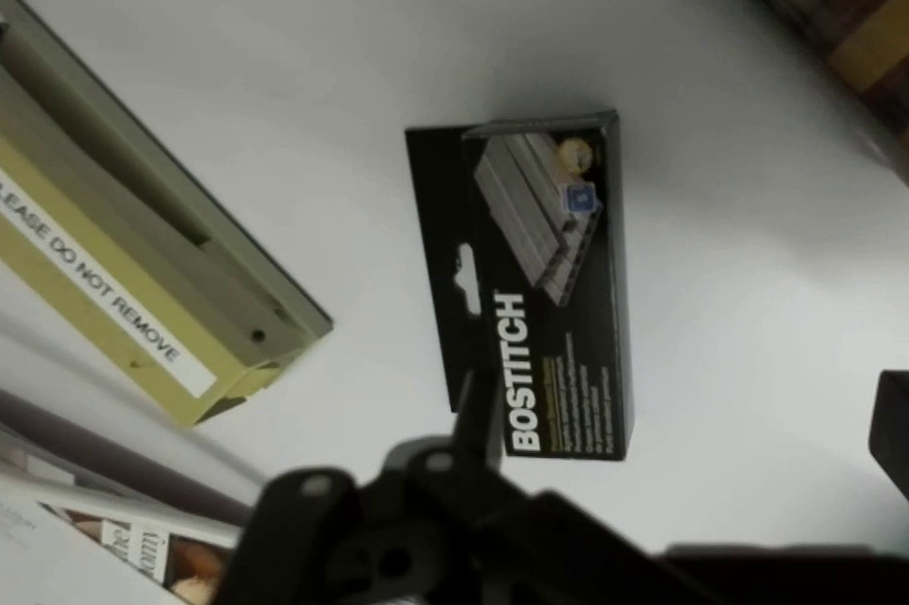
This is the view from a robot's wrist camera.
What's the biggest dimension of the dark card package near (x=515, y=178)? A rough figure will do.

0.11 metres

